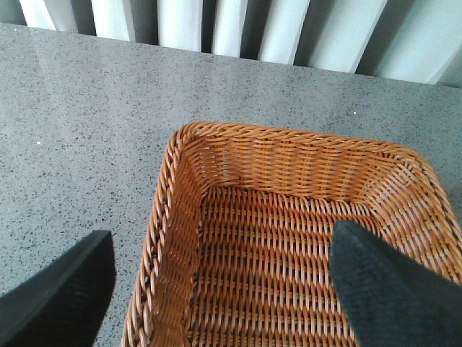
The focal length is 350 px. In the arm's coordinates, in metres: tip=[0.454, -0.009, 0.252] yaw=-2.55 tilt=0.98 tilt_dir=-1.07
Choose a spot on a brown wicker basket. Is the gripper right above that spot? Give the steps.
Brown wicker basket: at (250, 198)
Going straight down, the gripper lands at: (185, 343)
Error right in the image: about 0.053 m
Error up in the image: about 0.127 m
Image right, in the arm's axes = (cos(yaw), sin(yaw)) = (cos(-2.55), sin(-2.55)) = (-0.830, -0.558)
Image up, in the arm's axes = (-sin(yaw), cos(yaw)) = (0.558, -0.830)
Move = error right * image right + error up * image up = 0.053 * (-0.830, -0.558) + 0.127 * (0.558, -0.830) = (0.027, -0.135) m
Goal = tip + move = (0.454, -0.009) + (0.027, -0.135) = (0.481, -0.144) m
Distance to move = sqrt(0.027^2 + (-0.135)^2) = 0.138 m
Lined up (within 0.02 m)? 0.138 >= 0.02, so no
